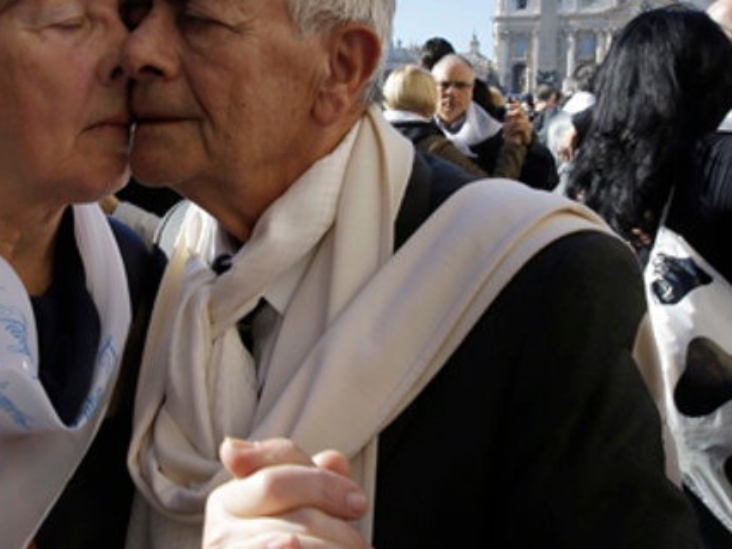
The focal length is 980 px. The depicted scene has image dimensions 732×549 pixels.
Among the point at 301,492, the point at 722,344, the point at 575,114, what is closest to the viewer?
the point at 301,492

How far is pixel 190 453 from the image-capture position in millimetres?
1286

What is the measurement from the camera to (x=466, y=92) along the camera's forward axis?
19.8 ft

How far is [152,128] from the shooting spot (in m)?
1.47

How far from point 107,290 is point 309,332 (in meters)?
0.37

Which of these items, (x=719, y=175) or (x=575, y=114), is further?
(x=575, y=114)

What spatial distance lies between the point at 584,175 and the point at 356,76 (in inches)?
54.4

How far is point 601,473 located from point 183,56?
0.83 meters

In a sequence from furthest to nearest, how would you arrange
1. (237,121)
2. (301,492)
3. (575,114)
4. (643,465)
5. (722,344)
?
1. (575,114)
2. (722,344)
3. (237,121)
4. (643,465)
5. (301,492)

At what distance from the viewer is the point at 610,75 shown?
2.68 meters

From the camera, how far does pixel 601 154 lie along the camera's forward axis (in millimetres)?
2660

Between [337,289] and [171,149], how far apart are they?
0.36 m

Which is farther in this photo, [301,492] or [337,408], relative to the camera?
[337,408]

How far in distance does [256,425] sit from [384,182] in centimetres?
41

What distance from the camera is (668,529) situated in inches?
47.6

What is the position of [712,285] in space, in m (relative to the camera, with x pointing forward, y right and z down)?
(2.40, 0.81, 0.02)

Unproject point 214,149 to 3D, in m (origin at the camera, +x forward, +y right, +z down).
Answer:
(1.47, -0.23, -0.19)

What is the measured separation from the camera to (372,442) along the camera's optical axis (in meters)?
1.25

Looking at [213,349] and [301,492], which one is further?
[213,349]

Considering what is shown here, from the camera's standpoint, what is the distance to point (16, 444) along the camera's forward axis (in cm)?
125

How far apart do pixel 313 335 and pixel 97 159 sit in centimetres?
45

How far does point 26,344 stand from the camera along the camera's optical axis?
1320mm

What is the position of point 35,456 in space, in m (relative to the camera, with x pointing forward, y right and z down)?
(1.27, -0.44, 0.24)
